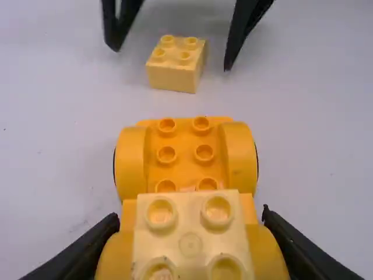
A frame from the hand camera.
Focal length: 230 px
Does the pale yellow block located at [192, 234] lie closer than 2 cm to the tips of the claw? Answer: no
